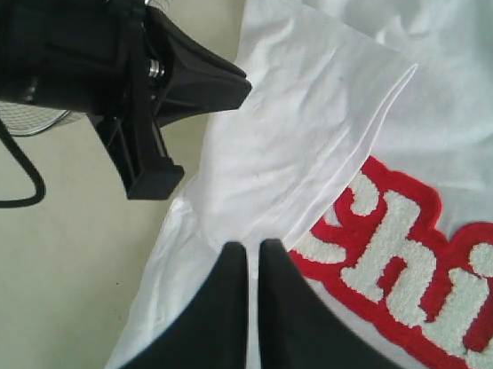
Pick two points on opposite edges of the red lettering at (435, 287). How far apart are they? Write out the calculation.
Real span ≈ 8.5 cm
Opposite edges: (393, 343), (486, 222)
Span in pixels = √((486 - 393)² + (343 - 222)²) = 153 px
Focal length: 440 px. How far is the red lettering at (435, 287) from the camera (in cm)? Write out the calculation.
Distance = focal length · real span / span in pixels = 440 · 8.5 / 153 = 24.4 cm
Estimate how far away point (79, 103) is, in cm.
20.7
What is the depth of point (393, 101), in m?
0.272
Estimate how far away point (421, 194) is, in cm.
25.6
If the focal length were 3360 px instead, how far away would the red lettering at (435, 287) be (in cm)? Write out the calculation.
Distance = focal length · real span / span in pixels = 3360 · 8.5 / 153 = 186.7 cm
